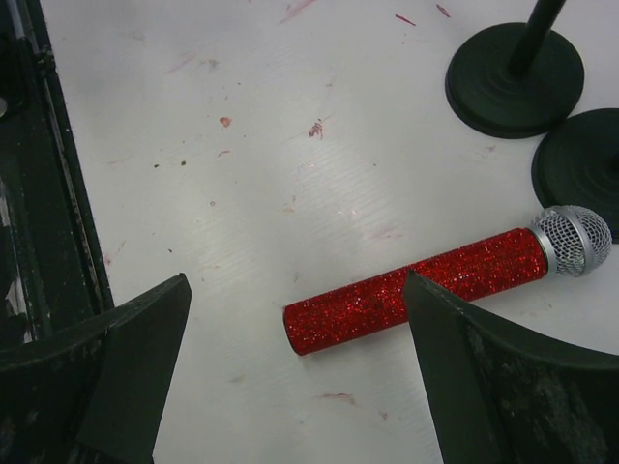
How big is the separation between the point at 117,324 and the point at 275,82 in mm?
331

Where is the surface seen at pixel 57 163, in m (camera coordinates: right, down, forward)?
(-0.270, -0.075, 0.398)

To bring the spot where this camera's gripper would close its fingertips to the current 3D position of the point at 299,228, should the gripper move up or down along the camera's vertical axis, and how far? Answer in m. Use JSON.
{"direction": "up", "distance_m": 0.024}

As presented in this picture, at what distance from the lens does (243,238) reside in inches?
13.22

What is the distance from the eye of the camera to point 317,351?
29.8 centimetres

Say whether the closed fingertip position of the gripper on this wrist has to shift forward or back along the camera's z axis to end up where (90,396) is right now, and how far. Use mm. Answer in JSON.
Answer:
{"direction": "back", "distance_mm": 68}

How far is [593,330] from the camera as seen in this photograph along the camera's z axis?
0.882ft

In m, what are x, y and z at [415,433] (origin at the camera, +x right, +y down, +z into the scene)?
(0.074, 0.143, 0.270)

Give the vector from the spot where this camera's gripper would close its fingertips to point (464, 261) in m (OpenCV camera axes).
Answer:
(0.112, -0.001, 0.113)

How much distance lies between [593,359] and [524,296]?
24.5 cm

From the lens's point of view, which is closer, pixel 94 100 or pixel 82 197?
pixel 82 197

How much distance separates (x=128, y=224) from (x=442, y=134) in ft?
0.988

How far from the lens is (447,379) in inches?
4.15

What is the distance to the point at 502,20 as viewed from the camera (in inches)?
13.86

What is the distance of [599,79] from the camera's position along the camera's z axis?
320mm

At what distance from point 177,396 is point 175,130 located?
0.249 meters

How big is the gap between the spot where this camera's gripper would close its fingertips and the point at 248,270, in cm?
18.5

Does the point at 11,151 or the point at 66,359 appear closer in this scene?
the point at 66,359

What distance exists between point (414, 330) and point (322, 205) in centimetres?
20.5

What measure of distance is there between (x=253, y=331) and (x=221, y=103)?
8.90 inches

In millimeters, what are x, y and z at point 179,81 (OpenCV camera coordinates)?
(-140, -161, 398)

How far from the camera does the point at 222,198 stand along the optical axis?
1.150 ft

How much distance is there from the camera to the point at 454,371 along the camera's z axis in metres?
0.101

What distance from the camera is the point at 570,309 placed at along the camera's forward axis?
27.5cm

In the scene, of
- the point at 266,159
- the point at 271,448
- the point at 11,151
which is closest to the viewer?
the point at 271,448

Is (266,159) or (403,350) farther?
(266,159)

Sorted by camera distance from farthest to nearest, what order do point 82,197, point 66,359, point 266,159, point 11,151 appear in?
point 11,151 → point 82,197 → point 266,159 → point 66,359
